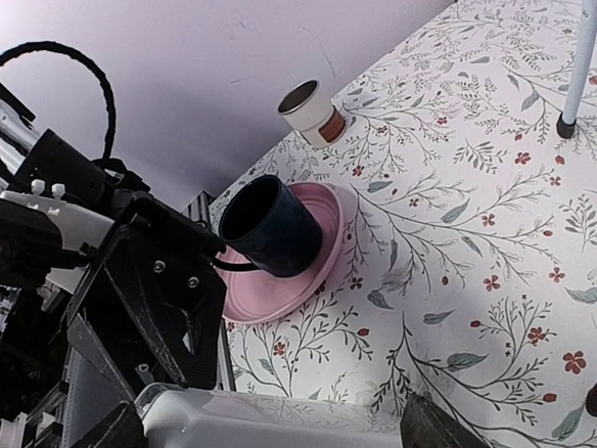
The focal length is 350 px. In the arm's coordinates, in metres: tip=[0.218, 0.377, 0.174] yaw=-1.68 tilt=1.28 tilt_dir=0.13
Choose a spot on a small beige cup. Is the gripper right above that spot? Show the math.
Small beige cup: at (309, 112)
Going straight down, the gripper lands at: (328, 435)
Gap right in the picture ≈ -0.024 m
Gap up in the picture ≈ 0.418 m
Picture right, in the arm's axes = (cos(yaw), sin(yaw)) = (cos(-1.68), sin(-1.68)) = (-0.109, -0.994)
Picture up, in the arm's axes = (-sin(yaw), cos(yaw)) = (0.994, -0.109)
Move = gap right * picture right + gap up * picture up = -0.024 * (-0.109, -0.994) + 0.418 * (0.994, -0.109) = (0.418, -0.022) m
Target = tip + move = (0.218, 0.377) + (0.418, -0.022) = (0.636, 0.355) m
Distance to move = sqrt(0.418^2 + (-0.022)^2) = 0.419 m
Lined up (within 0.02 m)? 0.419 >= 0.02, so no
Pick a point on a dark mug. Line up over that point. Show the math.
Dark mug: at (266, 224)
Going straight down, the gripper lands at: (328, 435)
Gap right in the picture ≈ -0.083 m
Gap up in the picture ≈ 0.214 m
Picture right, in the arm's axes = (cos(yaw), sin(yaw)) = (cos(-1.68), sin(-1.68)) = (-0.109, -0.994)
Picture up, in the arm's axes = (-sin(yaw), cos(yaw)) = (0.994, -0.109)
Move = gap right * picture right + gap up * picture up = -0.083 * (-0.109, -0.994) + 0.214 * (0.994, -0.109) = (0.222, 0.059) m
Target = tip + move = (0.218, 0.377) + (0.222, 0.059) = (0.440, 0.436) m
Distance to move = sqrt(0.222^2 + 0.059^2) = 0.230 m
Lined up already (within 0.02 m)? 0.230 >= 0.02, so no
